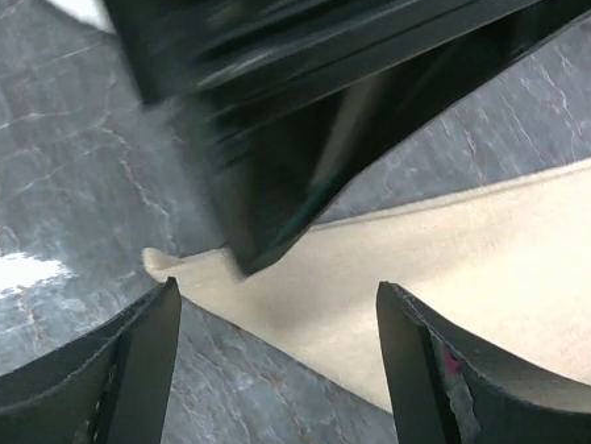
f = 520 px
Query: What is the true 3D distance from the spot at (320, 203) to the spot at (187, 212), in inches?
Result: Approx. 4.2 inches
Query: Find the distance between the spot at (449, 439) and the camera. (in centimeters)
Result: Approx. 8.9 centimeters
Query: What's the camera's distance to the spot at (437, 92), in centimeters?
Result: Approx. 10.7 centimeters
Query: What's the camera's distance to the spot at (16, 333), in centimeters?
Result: Approx. 18.2 centimeters
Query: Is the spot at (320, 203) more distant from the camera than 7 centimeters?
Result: Yes
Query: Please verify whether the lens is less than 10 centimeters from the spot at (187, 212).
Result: No
